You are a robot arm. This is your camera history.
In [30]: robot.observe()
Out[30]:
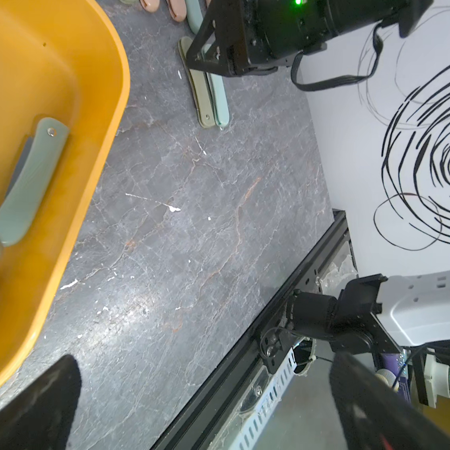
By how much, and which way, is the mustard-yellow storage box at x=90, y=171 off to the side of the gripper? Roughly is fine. Left 0.07 m.
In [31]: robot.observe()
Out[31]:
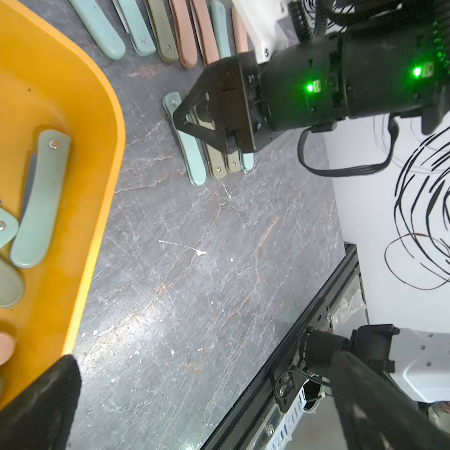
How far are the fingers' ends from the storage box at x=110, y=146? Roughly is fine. 0.14 m.
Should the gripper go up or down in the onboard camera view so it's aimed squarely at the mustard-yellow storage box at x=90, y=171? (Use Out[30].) Up.
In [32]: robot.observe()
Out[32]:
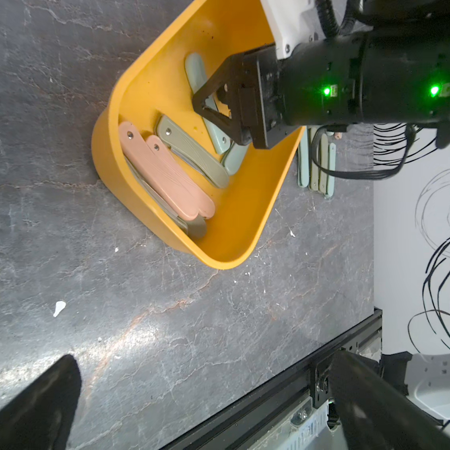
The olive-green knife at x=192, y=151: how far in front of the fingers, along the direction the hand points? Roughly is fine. 0.20 m.
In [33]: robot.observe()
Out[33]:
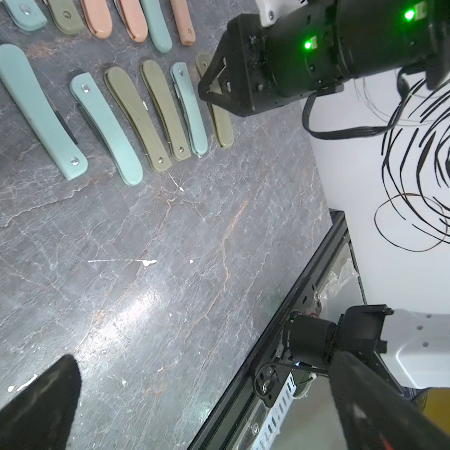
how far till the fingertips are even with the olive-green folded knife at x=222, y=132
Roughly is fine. 0.29 m.
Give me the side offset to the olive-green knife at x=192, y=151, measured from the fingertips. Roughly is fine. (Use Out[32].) Left 0.01 m.
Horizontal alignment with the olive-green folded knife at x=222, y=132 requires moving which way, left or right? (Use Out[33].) Right.
